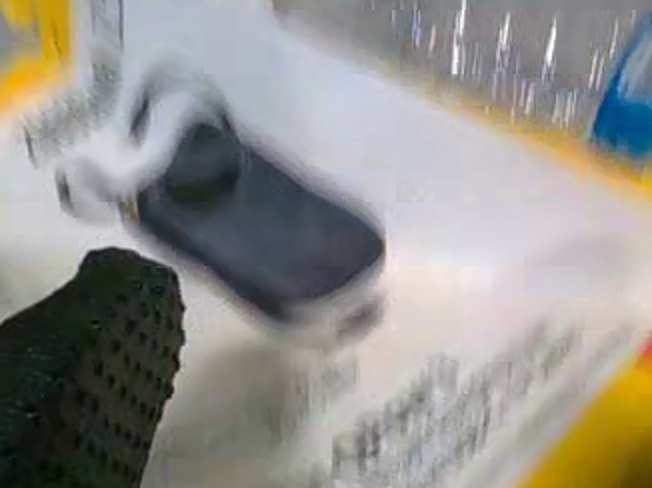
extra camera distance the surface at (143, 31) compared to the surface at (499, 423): 0.06 metres.
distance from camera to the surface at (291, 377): 0.13 metres.
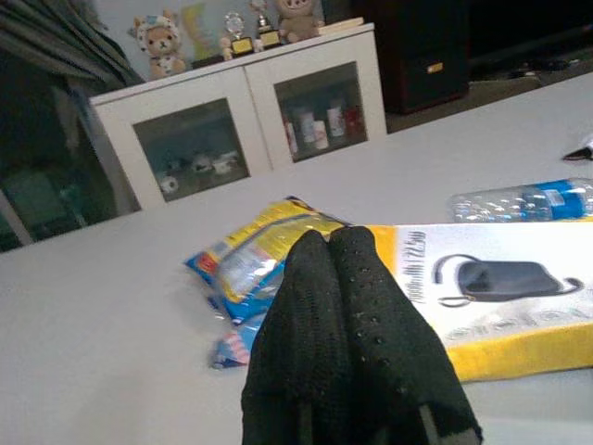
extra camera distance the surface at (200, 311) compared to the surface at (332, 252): 0.24 metres.
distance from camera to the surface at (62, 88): 1.07 metres.
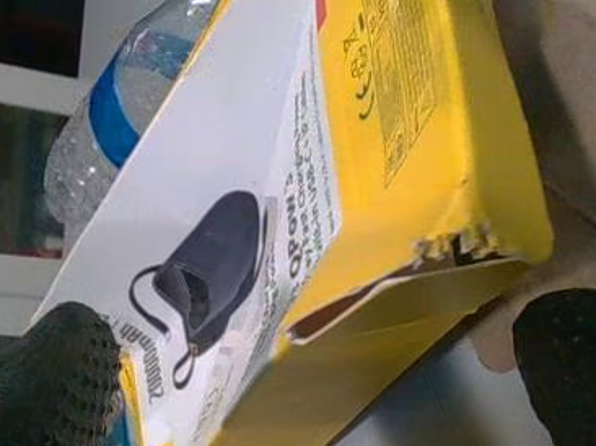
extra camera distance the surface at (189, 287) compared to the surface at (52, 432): 0.12 metres.
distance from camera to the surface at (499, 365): 0.10 metres.
